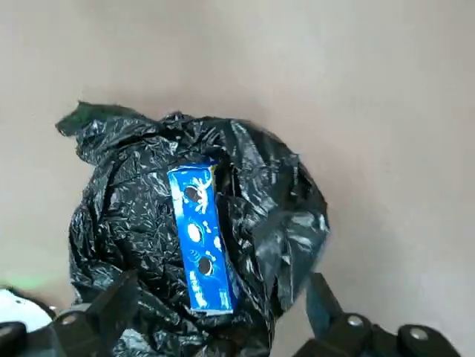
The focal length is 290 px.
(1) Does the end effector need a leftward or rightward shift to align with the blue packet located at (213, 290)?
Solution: left
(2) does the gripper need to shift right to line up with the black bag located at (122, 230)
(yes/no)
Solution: No.
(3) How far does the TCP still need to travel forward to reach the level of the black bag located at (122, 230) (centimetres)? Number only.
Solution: 26.1
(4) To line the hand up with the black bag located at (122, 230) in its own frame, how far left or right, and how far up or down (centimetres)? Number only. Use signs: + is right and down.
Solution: (-16.8, 5.3)
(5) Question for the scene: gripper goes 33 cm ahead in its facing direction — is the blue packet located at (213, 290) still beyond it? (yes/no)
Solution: No.
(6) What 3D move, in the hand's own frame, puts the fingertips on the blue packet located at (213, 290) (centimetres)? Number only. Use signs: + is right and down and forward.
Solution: (-2.5, 9.9, 17.3)
